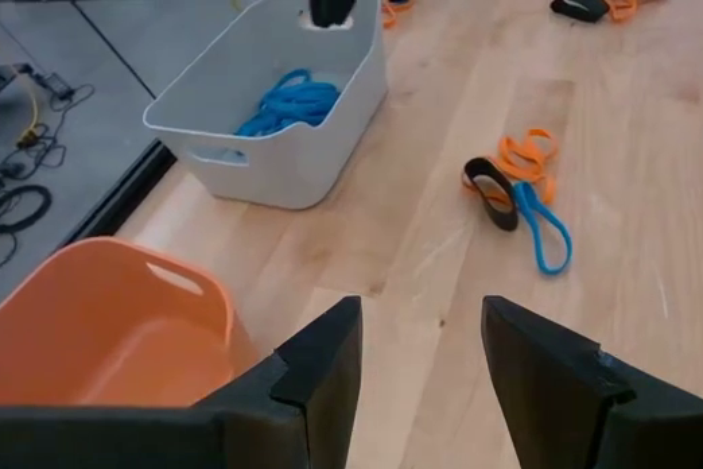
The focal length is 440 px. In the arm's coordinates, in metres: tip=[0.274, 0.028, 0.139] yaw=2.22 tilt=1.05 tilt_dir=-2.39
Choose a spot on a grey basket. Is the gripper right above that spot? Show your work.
Grey basket: pixel (278, 169)
Spot straight below the gripper: (450, 465)
Offset right in the image ≈ -0.102 m
Offset up in the image ≈ 0.184 m
Image right, in the arm's axes = (cos(yaw), sin(yaw)) = (cos(2.22), sin(2.22)) = (-0.605, 0.797)
Image up, in the arm's axes = (-sin(yaw), cos(yaw)) = (-0.797, -0.605)
Move = offset right * image right + offset up * image up = -0.102 * (-0.605, 0.797) + 0.184 * (-0.797, -0.605) = (-0.085, -0.193) m
New position = tip + move = (0.274, 0.028) + (-0.085, -0.193) = (0.189, -0.165) m
Length of the move = sqrt((-0.085)^2 + (-0.193)^2) = 0.211 m
Lined up (within 0.02 m)? 0.211 >= 0.02, so no
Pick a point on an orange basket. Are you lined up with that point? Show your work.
Orange basket: pixel (116, 332)
Spot straight below the gripper: (450, 465)
Offset right in the image ≈ -0.218 m
Offset up in the image ≈ 0.087 m
Image right, in the arm's axes = (cos(yaw), sin(yaw)) = (cos(2.22), sin(2.22)) = (-0.605, 0.797)
Image up, in the arm's axes = (-sin(yaw), cos(yaw)) = (-0.797, -0.605)
Move = offset right * image right + offset up * image up = -0.218 * (-0.605, 0.797) + 0.087 * (-0.797, -0.605) = (0.063, -0.226) m
New position = tip + move = (0.274, 0.028) + (0.063, -0.226) = (0.337, -0.198) m
Length of the move = sqrt(0.063^2 + (-0.226)^2) = 0.235 m
Lined up (within 0.02 m)? 0.235 >= 0.02, so no
